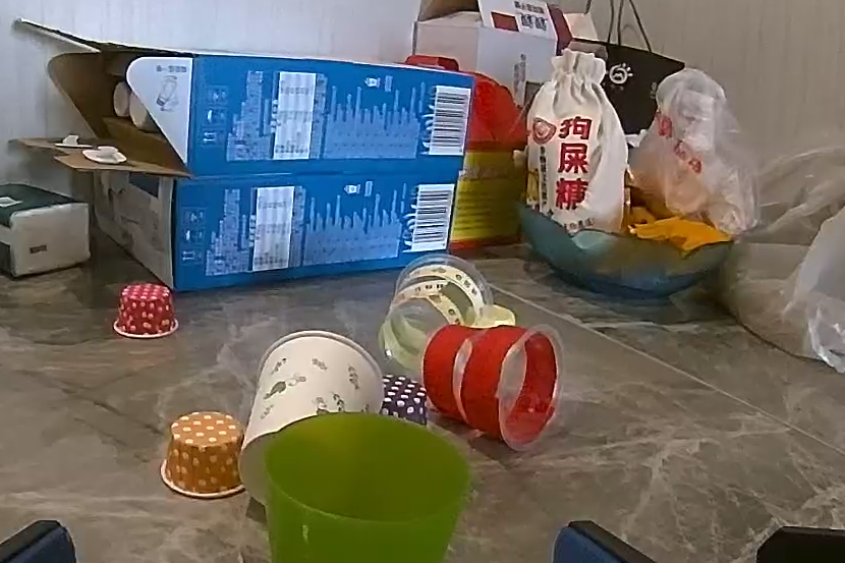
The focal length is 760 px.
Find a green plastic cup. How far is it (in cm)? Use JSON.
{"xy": [365, 494], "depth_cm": 30.0}
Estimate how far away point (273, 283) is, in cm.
70.5
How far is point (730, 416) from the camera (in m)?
0.514
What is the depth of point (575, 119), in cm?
71.7
